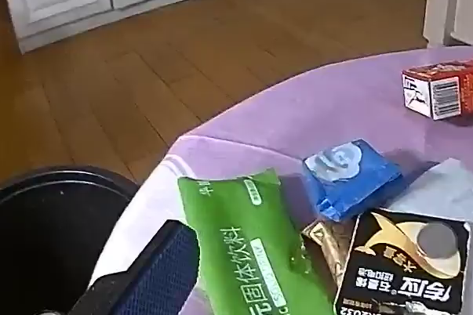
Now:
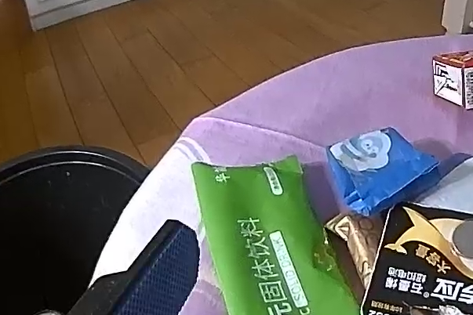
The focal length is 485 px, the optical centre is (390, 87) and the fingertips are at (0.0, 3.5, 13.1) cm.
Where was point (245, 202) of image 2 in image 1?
[227, 212]
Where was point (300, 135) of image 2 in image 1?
[277, 149]
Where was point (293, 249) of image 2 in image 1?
[272, 254]
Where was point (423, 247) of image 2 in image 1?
[390, 248]
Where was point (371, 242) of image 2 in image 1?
[342, 245]
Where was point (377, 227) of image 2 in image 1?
[348, 232]
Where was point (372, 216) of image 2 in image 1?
[344, 222]
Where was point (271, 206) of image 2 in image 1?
[251, 215]
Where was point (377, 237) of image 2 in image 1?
[348, 241]
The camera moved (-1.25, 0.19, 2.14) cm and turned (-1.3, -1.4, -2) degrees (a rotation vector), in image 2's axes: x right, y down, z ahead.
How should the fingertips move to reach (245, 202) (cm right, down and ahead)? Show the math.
Match in image 1: (227, 212)
Lens distortion: too large to triangulate
Estimated depth ≈ 24.3 cm
Right of the camera ≈ -7.7 cm
Down from the camera ≈ 6.1 cm
From the fingertips = (right, down, depth) - fingertips = (-7.7, 6.1, 24.3) - (0.0, 3.5, 13.1) = (-7.7, 2.6, 11.2) cm
Between the fingers? no
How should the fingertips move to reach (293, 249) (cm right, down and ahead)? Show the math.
Match in image 1: (272, 254)
Lens distortion: too large to triangulate
Estimated depth ≈ 22.7 cm
Right of the camera ≈ -4.8 cm
Down from the camera ≈ 8.0 cm
From the fingertips = (right, down, depth) - fingertips = (-4.8, 8.0, 22.7) - (0.0, 3.5, 13.1) = (-4.8, 4.5, 9.6) cm
Between the fingers? no
